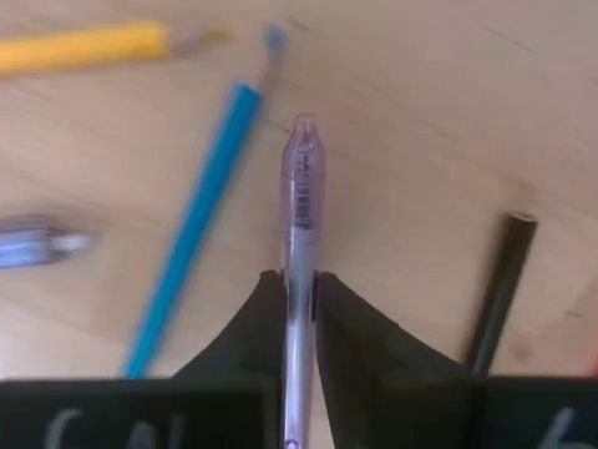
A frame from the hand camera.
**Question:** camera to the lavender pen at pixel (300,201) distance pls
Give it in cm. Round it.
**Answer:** 10 cm

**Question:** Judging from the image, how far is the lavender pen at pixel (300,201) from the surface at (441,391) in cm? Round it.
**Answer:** 6 cm

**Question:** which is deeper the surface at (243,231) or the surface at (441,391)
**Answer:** the surface at (243,231)

